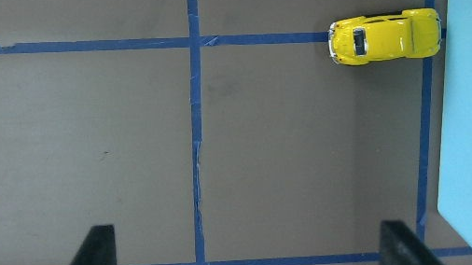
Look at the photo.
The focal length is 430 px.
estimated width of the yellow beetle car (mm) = 42
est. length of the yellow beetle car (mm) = 103
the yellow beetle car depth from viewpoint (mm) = 405
